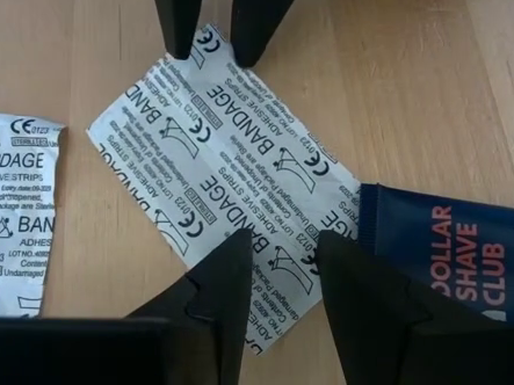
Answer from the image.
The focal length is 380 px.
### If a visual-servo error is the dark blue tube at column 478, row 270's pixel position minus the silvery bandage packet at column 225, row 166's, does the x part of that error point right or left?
right

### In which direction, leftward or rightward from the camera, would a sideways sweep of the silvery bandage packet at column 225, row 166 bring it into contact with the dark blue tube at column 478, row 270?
rightward

